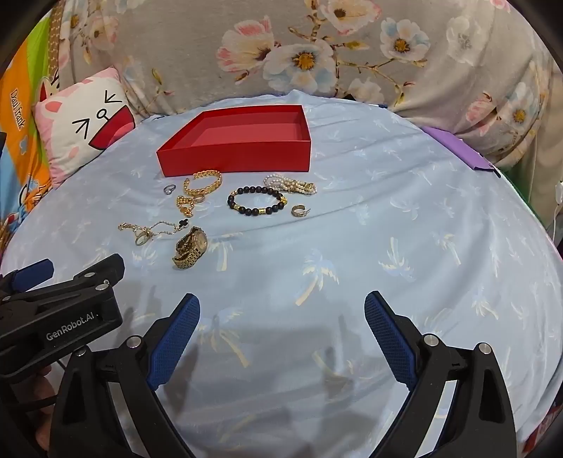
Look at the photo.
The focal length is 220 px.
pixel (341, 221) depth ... 0.236m
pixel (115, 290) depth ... 0.172m
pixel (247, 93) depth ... 0.588m
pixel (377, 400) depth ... 0.111m
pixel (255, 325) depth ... 0.158m
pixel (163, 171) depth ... 0.309m
